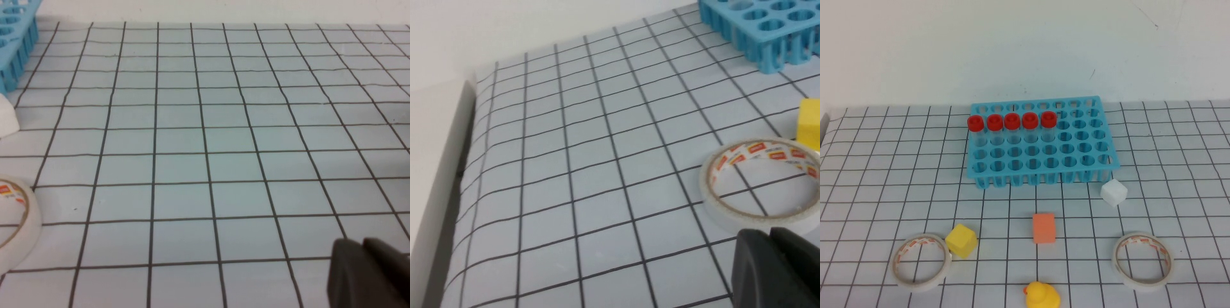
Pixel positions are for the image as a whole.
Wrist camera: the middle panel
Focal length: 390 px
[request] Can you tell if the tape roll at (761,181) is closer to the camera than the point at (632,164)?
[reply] Yes.
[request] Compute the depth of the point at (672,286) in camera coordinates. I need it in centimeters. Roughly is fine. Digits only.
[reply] 26
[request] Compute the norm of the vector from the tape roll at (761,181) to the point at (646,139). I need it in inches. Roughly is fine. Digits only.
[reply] 5
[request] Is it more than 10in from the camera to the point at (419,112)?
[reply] Yes.
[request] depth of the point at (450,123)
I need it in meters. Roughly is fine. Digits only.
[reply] 0.48
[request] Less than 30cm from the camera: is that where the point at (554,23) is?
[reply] No.
